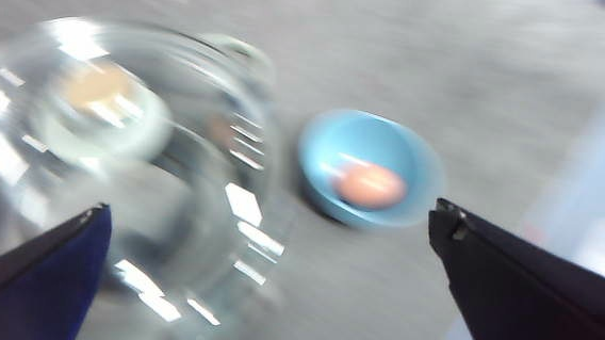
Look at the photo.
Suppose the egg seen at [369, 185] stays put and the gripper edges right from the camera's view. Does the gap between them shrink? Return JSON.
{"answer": "yes"}

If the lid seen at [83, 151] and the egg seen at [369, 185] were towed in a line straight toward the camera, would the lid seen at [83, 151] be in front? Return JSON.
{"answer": "yes"}

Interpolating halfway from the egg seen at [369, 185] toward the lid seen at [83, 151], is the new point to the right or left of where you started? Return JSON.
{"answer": "left"}

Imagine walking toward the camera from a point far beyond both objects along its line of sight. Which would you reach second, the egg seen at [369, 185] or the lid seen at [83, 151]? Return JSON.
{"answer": "the lid"}

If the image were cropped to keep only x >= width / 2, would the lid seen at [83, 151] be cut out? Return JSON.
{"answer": "yes"}

